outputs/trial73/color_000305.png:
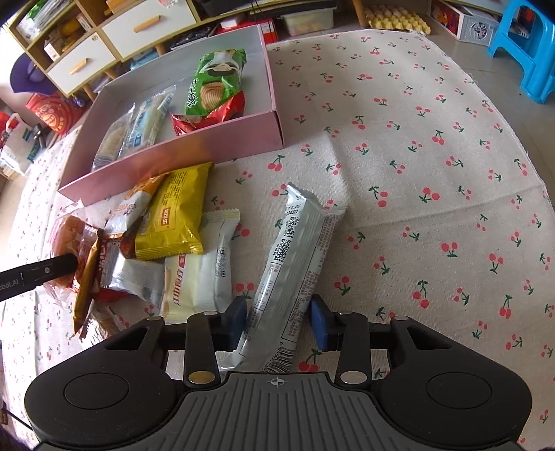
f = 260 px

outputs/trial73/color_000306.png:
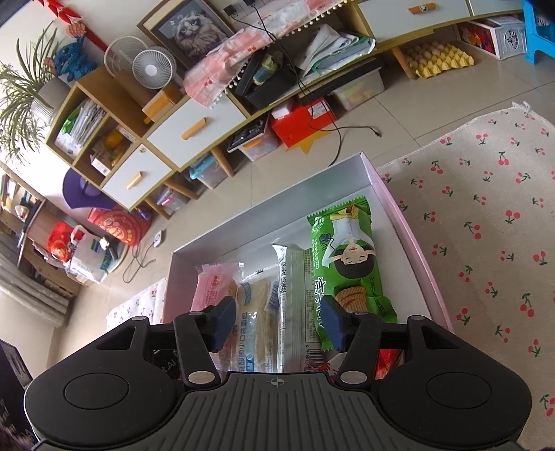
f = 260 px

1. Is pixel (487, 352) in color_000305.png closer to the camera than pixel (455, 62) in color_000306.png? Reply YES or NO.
YES.
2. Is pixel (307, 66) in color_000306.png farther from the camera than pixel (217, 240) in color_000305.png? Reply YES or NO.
YES.
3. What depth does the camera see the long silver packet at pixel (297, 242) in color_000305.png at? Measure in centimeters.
15.1 cm.
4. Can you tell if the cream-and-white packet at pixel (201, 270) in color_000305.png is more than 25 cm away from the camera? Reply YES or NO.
NO.
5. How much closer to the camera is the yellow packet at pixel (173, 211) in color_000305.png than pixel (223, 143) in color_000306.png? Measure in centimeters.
84.2 cm.
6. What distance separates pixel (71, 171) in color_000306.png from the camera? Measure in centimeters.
98.9 cm.
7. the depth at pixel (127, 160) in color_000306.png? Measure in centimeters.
92.9 cm.
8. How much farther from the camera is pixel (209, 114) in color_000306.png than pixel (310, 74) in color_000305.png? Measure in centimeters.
58.7 cm.
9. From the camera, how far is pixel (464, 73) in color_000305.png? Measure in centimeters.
19.8 cm.
